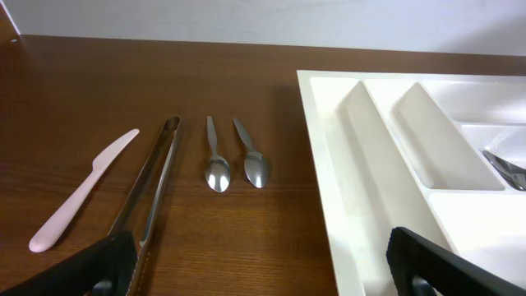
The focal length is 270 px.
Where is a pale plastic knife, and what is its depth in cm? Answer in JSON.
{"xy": [46, 237], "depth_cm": 23.7}
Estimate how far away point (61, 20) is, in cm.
55.2
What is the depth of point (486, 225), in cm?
25.1
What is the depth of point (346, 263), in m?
0.189
